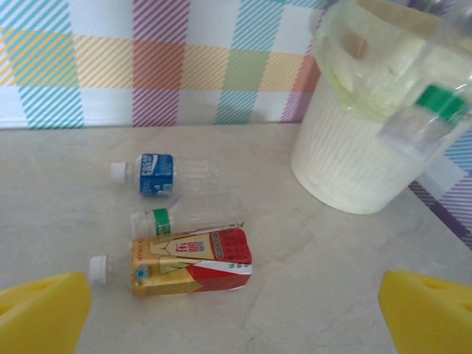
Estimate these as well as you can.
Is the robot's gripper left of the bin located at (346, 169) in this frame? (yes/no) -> yes
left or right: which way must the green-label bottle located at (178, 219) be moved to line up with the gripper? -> right
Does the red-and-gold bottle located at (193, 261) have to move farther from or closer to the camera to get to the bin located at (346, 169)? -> farther
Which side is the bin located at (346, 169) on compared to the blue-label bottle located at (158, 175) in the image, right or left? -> right
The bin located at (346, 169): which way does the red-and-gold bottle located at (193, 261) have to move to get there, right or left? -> right
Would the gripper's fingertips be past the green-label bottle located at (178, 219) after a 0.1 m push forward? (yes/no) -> no
